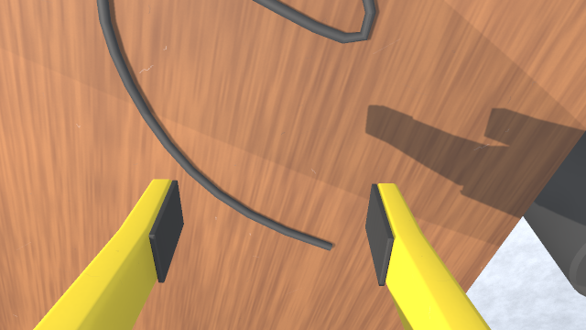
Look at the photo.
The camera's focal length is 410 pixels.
How much distance separates the camera from the spot at column 209, row 181 (m)? Answer in a sentence.
The spot at column 209, row 181 sits about 0.265m away.
How much distance separates the camera from the spot at column 309, row 93 (m)? Answer in a sentence.
The spot at column 309, row 93 sits about 0.234m away.
How much distance separates the camera from the spot at column 157, row 20 (m)? Answer in a sentence.
The spot at column 157, row 20 sits about 0.211m away.
How much distance separates the camera from the spot at column 213, row 156 (m)? Answer in a sentence.
The spot at column 213, row 156 sits about 0.257m away.
How much distance separates the camera from the spot at column 238, row 177 (m)? Answer in a sentence.
The spot at column 238, row 177 sits about 0.266m away.
How much distance separates the camera from the spot at column 217, row 9 (m)? Answer in a sentence.
The spot at column 217, row 9 sits about 0.208m away.
I'd like the distance from the camera to the spot at column 568, row 144. Use m. Tell me briefly.
Roughly 0.252m.
